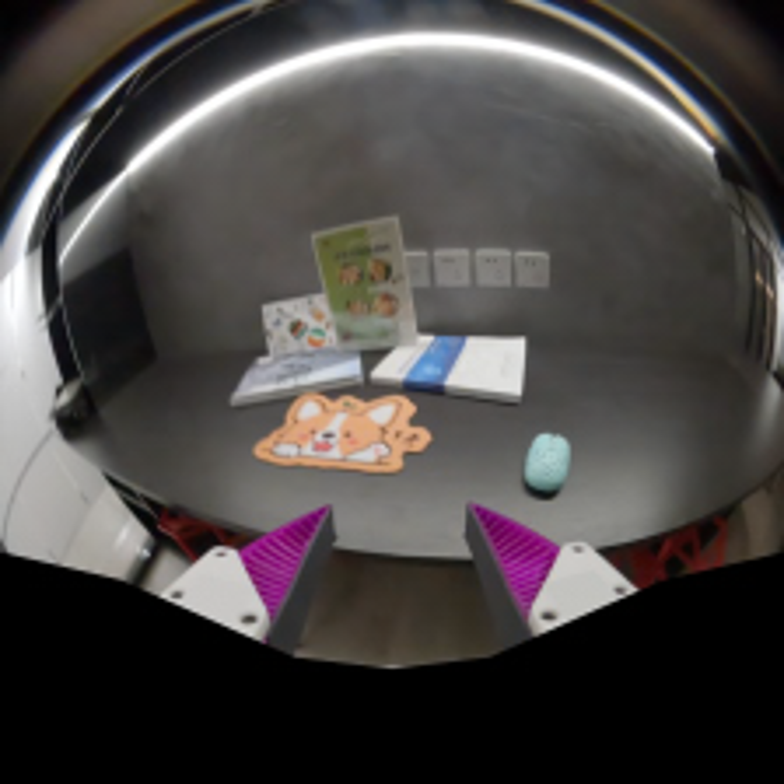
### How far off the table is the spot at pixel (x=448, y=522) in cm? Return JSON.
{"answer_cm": 0.0}

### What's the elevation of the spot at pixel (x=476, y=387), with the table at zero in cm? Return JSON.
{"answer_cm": 2.3}

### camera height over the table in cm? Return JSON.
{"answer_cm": 31.0}

